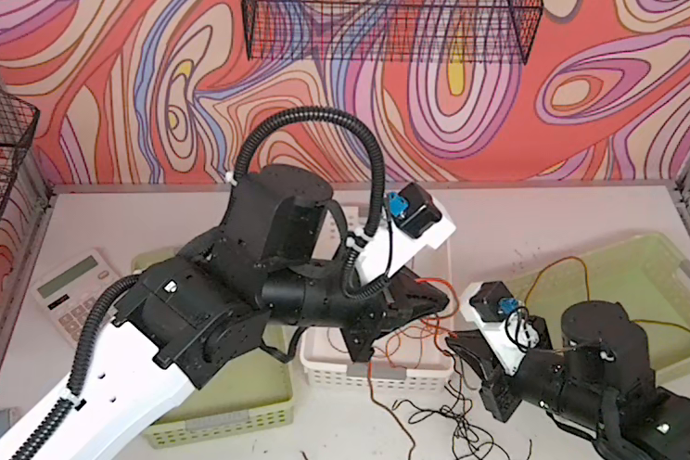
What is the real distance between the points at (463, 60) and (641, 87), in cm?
31.1
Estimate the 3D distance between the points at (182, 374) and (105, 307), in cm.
7.1
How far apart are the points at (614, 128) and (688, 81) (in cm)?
13.7
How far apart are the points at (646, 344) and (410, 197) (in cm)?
24.4
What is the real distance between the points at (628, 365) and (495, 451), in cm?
35.8
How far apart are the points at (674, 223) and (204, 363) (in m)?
1.022
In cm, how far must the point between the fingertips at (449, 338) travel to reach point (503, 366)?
10.6
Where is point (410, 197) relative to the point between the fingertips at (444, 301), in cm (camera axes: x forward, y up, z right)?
-9.8, 8.9, -4.2
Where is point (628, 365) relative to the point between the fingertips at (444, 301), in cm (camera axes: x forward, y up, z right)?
-5.2, -5.0, 14.7
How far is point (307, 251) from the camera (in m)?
0.512
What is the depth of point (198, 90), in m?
1.125
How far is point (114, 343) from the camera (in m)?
0.454
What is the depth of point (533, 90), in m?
1.150
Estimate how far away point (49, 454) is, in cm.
41.5
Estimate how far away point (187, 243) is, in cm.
51.4
